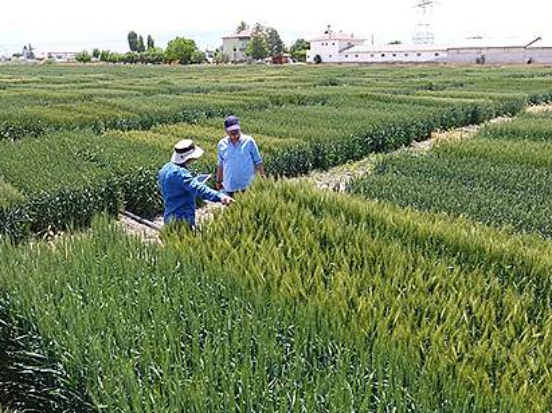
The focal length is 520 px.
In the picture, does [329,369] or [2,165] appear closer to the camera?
[329,369]

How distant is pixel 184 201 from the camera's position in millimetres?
6150

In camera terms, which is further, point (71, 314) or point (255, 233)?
point (255, 233)

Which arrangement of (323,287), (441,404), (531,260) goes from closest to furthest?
(441,404), (323,287), (531,260)

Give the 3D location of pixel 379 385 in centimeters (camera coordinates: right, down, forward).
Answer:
(60, 104, 299)

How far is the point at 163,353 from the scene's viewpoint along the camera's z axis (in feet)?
10.9

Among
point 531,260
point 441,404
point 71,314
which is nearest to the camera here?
point 441,404

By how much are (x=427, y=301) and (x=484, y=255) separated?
1572mm

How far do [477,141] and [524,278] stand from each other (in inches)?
389

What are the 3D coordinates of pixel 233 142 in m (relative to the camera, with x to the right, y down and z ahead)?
(-0.63, -0.93, 7.54)

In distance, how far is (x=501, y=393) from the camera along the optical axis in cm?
305

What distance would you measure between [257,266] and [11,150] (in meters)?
9.97

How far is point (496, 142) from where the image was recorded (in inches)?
552

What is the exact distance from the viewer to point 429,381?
10.2 feet

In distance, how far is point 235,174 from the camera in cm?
755

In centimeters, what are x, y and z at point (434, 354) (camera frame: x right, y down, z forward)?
(108, 101, 351)

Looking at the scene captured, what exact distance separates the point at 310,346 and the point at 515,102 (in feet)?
87.4

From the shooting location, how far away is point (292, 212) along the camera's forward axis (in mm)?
6104

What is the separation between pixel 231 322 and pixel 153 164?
784cm

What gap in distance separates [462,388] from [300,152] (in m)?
11.6

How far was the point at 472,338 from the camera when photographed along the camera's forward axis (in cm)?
384

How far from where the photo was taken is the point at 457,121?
22496 millimetres

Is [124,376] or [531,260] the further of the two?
[531,260]
